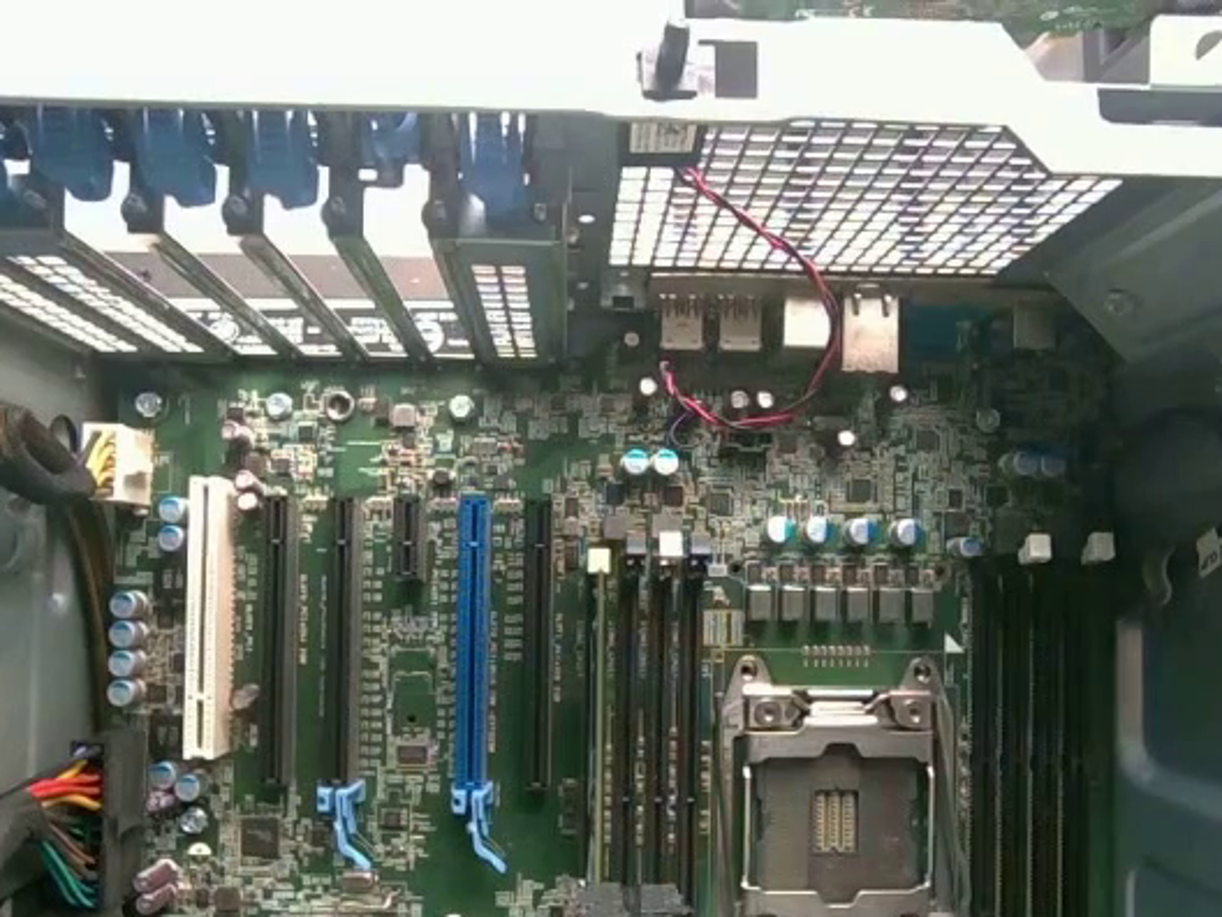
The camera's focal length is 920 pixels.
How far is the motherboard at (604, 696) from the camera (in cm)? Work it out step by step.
Real size ≈ 31.9 cm
Opposite edges: (121, 711), (1104, 682)
Size in the image = √((1104 − 121)² + (711 − 682)²) = 983 px
Depth = focal length × real size / size in the image = 920 × 31.9 / 983 = 29.9 cm
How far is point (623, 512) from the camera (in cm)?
29.6
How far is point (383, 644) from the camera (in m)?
0.294
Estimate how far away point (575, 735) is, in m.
0.294
